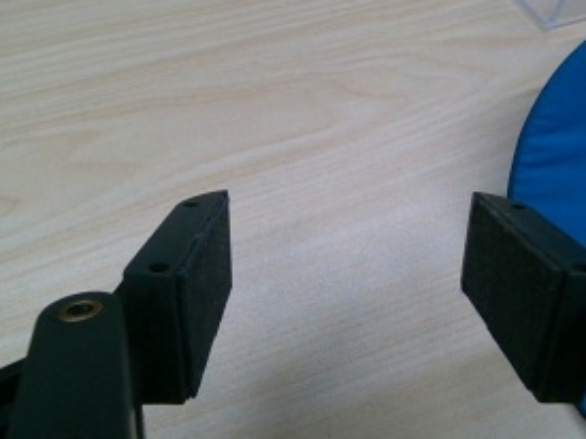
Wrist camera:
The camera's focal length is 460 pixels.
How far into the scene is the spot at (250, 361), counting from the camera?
About 5.2 inches from the camera.

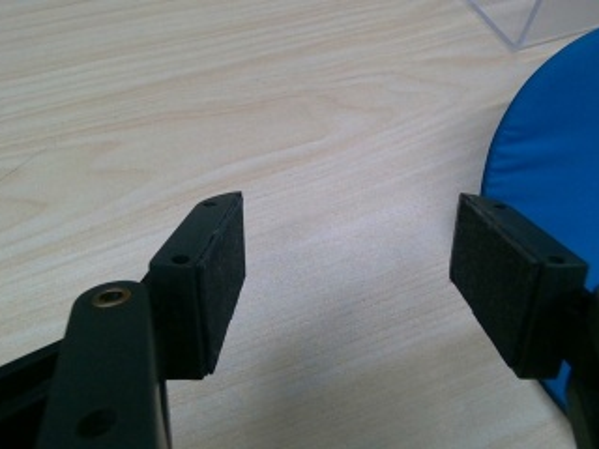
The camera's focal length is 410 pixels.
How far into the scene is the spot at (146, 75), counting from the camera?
About 7.8 inches from the camera.

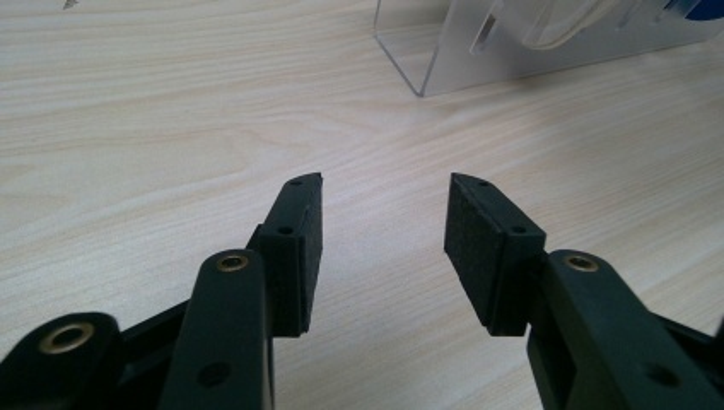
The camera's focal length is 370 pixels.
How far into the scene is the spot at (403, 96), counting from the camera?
About 8.6 inches from the camera.

